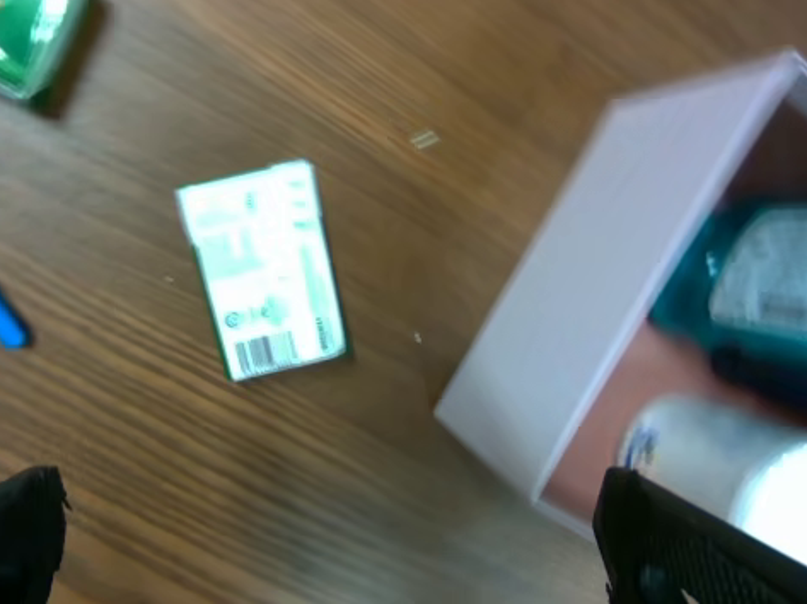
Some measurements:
Compute the distance between the fingertips and the container located at (782, 478). (in centimeters)
25
Along the approach vector, what's the offset from the TCP to the bottle located at (770, 294)? (in centimeters)
15
The gripper must shift which way to line up with the box located at (534, 367), left or right?
right
Is the separation between the green packet located at (251, 212) and the tool tip below 7 centimetres? Return a boolean.
False
Sideways move to line up with the bottle located at (770, 294), please. (in centimeters) Use signs: + is left.
-19
